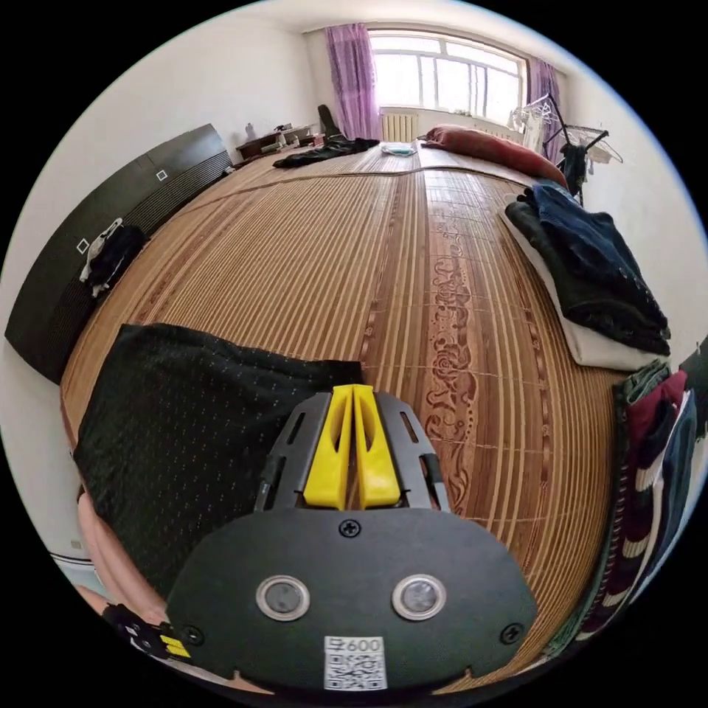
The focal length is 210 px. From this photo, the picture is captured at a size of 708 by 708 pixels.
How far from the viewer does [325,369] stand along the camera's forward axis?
224 millimetres

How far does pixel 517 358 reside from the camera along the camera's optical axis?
0.603 feet

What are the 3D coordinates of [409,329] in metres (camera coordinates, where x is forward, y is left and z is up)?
(0.227, -0.066, 0.037)

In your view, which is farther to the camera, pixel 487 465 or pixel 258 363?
pixel 258 363

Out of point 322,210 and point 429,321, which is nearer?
point 429,321

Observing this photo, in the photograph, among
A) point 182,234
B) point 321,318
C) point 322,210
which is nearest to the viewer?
point 321,318

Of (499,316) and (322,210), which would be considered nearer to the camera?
(499,316)

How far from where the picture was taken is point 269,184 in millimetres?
611

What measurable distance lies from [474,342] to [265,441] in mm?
245

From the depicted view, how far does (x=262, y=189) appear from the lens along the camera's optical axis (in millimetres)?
592

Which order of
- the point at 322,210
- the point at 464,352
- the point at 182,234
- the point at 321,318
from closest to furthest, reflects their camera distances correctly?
the point at 464,352 → the point at 321,318 → the point at 322,210 → the point at 182,234

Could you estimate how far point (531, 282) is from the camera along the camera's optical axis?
22.8 cm

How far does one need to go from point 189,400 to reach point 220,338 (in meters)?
0.099

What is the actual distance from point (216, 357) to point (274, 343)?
0.086m

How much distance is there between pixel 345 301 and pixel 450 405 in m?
0.184

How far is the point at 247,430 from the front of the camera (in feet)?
0.667

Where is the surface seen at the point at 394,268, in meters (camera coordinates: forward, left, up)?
(0.282, -0.065, 0.137)

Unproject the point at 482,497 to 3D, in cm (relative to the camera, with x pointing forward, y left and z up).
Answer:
(13.5, -11.3, -11.5)

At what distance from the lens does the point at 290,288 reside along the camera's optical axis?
302mm

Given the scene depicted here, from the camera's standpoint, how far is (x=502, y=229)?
0.286 metres

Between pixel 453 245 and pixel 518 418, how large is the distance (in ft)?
0.880

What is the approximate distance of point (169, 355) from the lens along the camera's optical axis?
0.919 ft

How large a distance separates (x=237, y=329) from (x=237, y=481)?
0.209 m
